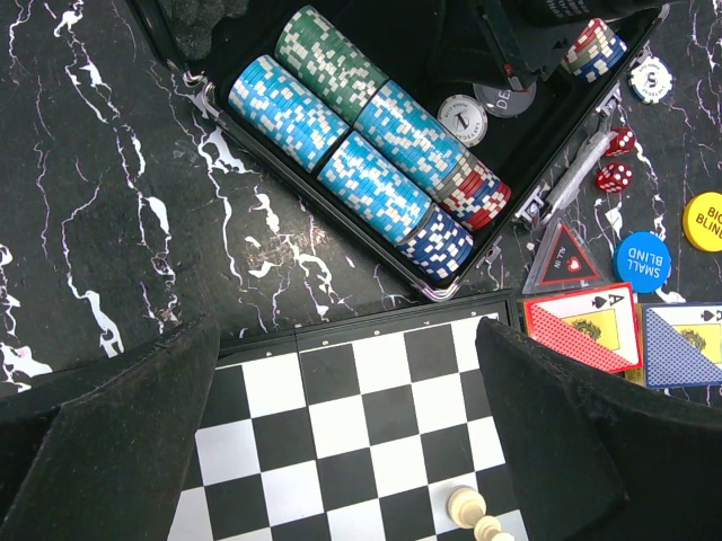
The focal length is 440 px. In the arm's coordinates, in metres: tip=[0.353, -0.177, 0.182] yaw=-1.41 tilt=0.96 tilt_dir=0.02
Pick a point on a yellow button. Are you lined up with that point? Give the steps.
Yellow button: pixel (703, 213)
Spot straight below the gripper: (304, 316)
Gap right in the picture ≈ 0.332 m
Gap up in the picture ≈ 0.087 m
Picture right, in the arm's axes = (cos(yaw), sin(yaw)) = (cos(-1.41), sin(-1.41)) = (0.160, -0.987)
Picture up, in the arm's axes = (-sin(yaw), cos(yaw)) = (0.987, 0.160)
Move = gap right · picture right + gap up · picture up = 0.332 · (0.160, -0.987) + 0.087 · (0.987, 0.160) = (0.139, -0.314) m
Goal = tip + move = (0.353, -0.177) + (0.139, -0.314) = (0.492, -0.491) m
Length of the move = √(0.139² + (-0.314)²) = 0.343 m
Lined up (within 0.02 m)? 0.343 ≥ 0.02, so no
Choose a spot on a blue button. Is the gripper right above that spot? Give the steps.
Blue button: pixel (643, 259)
Spot straight below the gripper: (304, 316)
Gap right in the picture ≈ 0.273 m
Gap up in the picture ≈ 0.046 m
Picture right, in the arm's axes = (cos(yaw), sin(yaw)) = (cos(-1.41), sin(-1.41)) = (0.160, -0.987)
Picture up, in the arm's axes = (-sin(yaw), cos(yaw)) = (0.987, 0.160)
Move = gap right · picture right + gap up · picture up = 0.273 · (0.160, -0.987) + 0.046 · (0.987, 0.160) = (0.089, -0.262) m
Goal = tip + move = (0.353, -0.177) + (0.089, -0.262) = (0.442, -0.439) m
Length of the move = √(0.089² + (-0.262)²) = 0.277 m
Lined up (within 0.02 m)? 0.277 ≥ 0.02, so no
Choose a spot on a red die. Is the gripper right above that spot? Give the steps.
Red die: pixel (615, 177)
Spot straight below the gripper: (304, 316)
Gap right in the picture ≈ 0.236 m
Gap up in the picture ≈ 0.109 m
Picture right, in the arm's axes = (cos(yaw), sin(yaw)) = (cos(-1.41), sin(-1.41)) = (0.160, -0.987)
Picture up, in the arm's axes = (-sin(yaw), cos(yaw)) = (0.987, 0.160)
Move = gap right · picture right + gap up · picture up = 0.236 · (0.160, -0.987) + 0.109 · (0.987, 0.160) = (0.145, -0.215) m
Goal = tip + move = (0.353, -0.177) + (0.145, -0.215) = (0.498, -0.392) m
Length of the move = √(0.145² + (-0.215)²) = 0.259 m
Lined up (within 0.02 m)? 0.259 ≥ 0.02, so no
